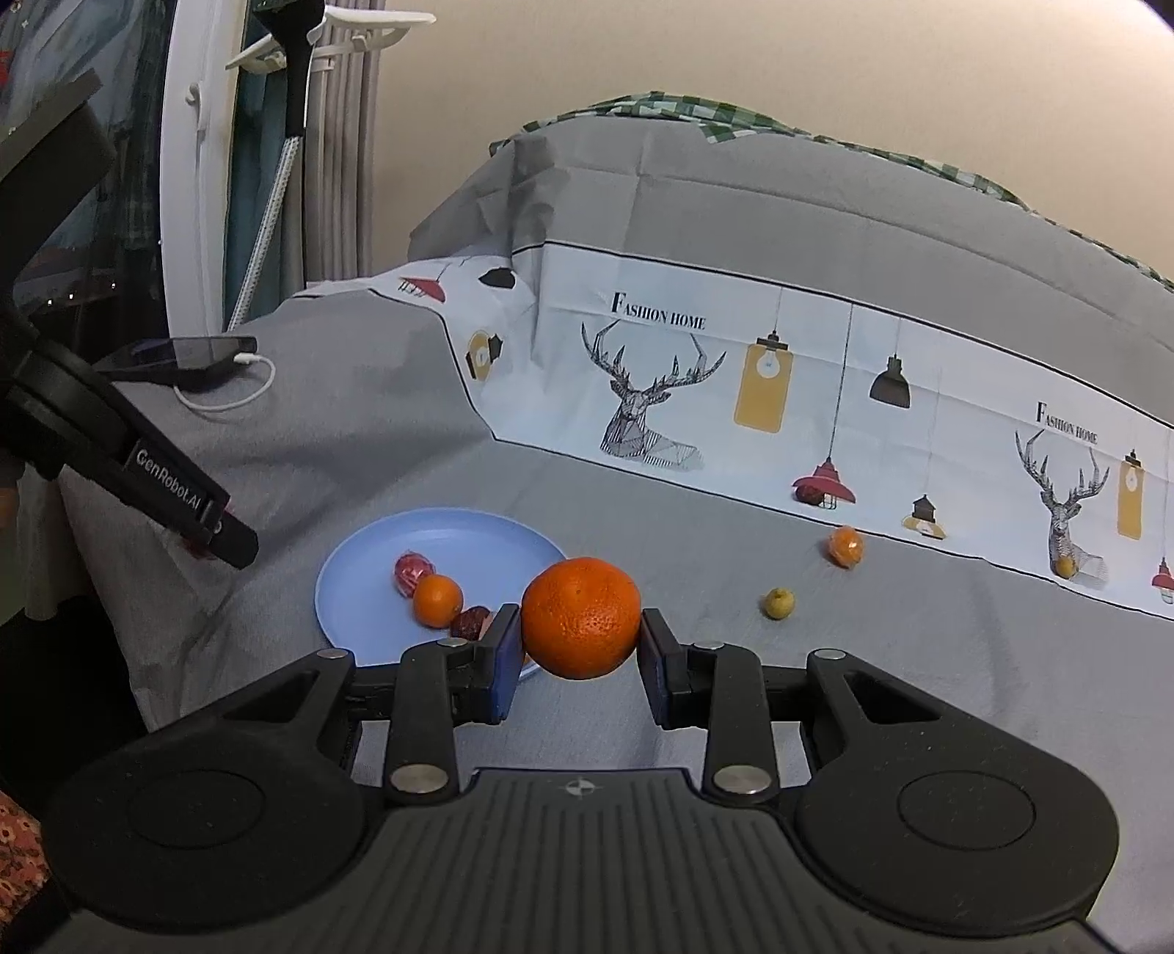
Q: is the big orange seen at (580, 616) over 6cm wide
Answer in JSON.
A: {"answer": false}
